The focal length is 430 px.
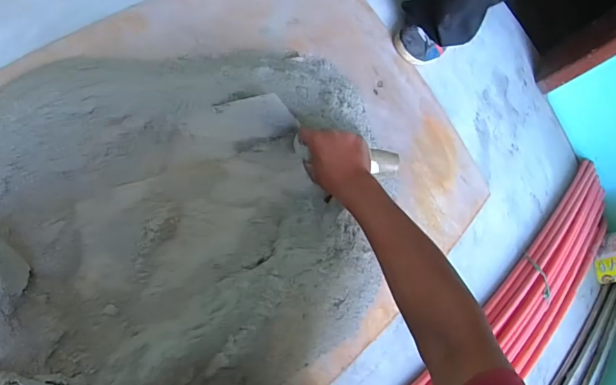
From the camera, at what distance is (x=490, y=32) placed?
1.131 meters

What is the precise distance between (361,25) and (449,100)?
0.265m

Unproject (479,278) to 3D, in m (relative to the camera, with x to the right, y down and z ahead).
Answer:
(0.382, 0.181, 0.857)

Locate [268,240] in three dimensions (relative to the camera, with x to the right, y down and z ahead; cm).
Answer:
(-5.6, 6.8, 61.1)

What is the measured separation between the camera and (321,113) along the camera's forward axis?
649 millimetres

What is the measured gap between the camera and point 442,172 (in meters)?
0.858

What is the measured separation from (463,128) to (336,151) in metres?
0.522

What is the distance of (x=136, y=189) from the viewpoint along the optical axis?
0.548 meters

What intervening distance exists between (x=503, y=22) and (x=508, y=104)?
1.037 feet

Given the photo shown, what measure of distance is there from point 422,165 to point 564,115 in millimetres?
804

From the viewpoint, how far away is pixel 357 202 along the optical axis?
0.503 m

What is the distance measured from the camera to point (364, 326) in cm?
68.7

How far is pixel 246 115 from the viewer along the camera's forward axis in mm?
584

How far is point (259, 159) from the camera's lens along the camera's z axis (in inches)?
25.50

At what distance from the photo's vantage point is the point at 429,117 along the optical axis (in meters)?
0.879

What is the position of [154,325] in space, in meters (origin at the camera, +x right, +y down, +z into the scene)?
(-0.189, 0.173, 0.500)

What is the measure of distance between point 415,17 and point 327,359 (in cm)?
71.1
